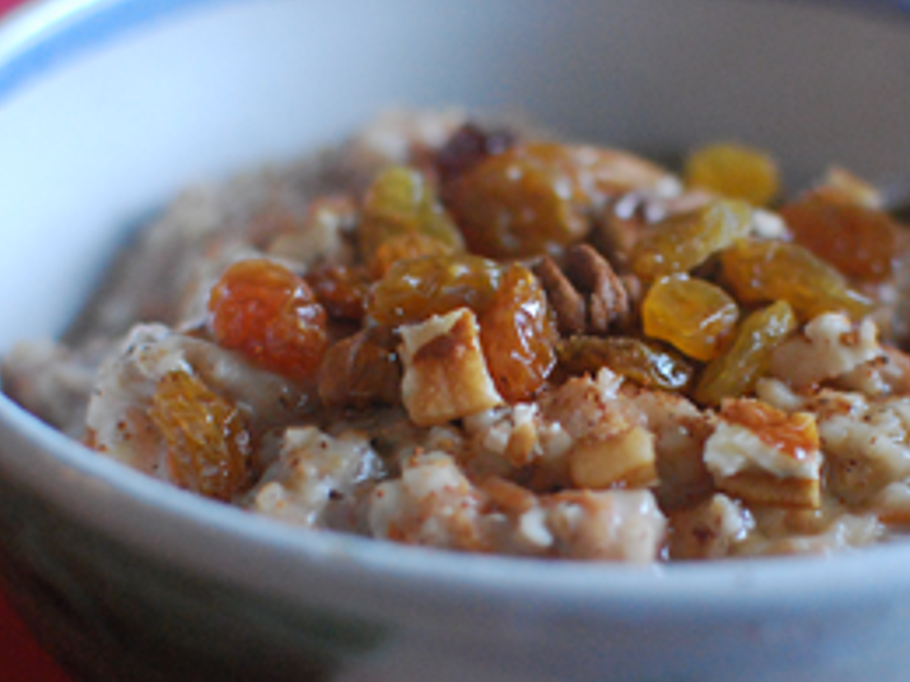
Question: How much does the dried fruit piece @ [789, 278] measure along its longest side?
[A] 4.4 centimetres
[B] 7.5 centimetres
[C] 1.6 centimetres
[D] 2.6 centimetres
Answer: C

